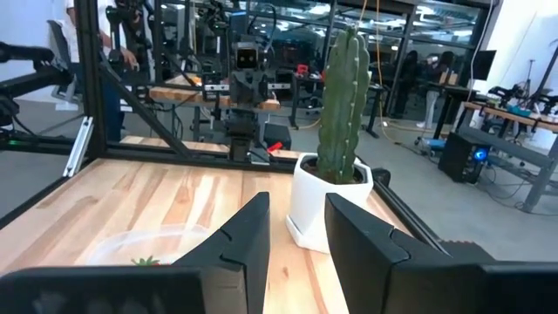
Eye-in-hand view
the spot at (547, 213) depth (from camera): 279.1 centimeters
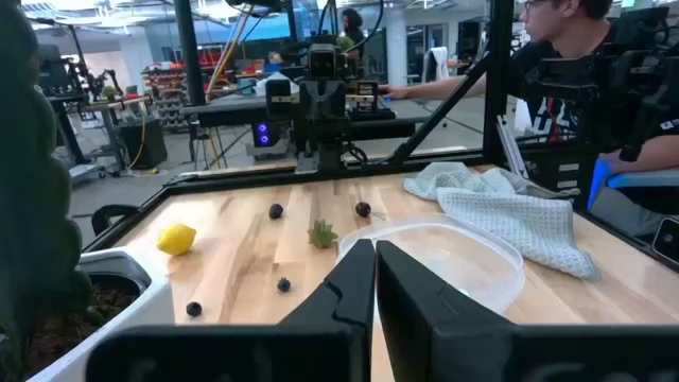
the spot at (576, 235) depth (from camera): 50.2 centimeters
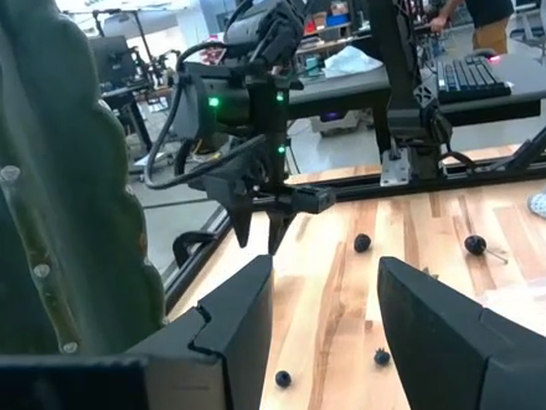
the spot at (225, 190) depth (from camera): 43.2 centimeters
